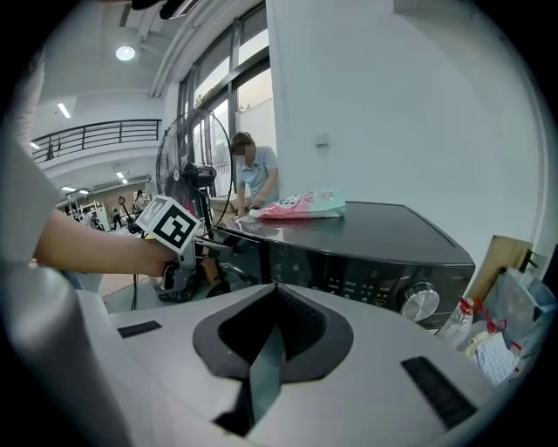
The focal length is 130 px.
At what distance from the camera does the control panel seen at x=365, y=275 appear?
A: 168 mm
B: 102 mm
Answer:
A: 168 mm
At what distance from the camera does the surface at x=334, y=279 appear?
A: 197 mm
B: 81 mm
C: 52 mm
D: 126 mm
Answer:
A: 197 mm
At what distance from the camera does the surface at x=174, y=152 appear?
A: 4873 mm
B: 2819 mm
Answer:
B: 2819 mm
At what distance from the camera does the surface at x=342, y=246 appear?
A: 203 mm
B: 436 mm
Answer:
A: 203 mm
